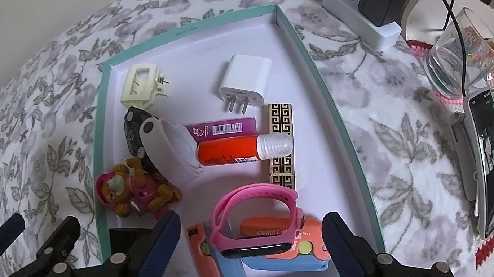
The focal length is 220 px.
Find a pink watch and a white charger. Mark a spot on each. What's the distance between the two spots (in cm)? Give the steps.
Pink watch: at (232, 248), depth ≈ 12.1 cm
White charger: at (244, 84), depth ≈ 18.9 cm
Difference across the image ≈ 11.7 cm
Depth difference = 18.9 - 12.1 = 6.8 cm
Total distance = √(difference across the image² + depth difference²) = √(11.7² + 6.8²) = 13.5 cm
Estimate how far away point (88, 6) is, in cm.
33.0
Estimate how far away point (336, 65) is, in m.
0.22
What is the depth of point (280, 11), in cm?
22.0
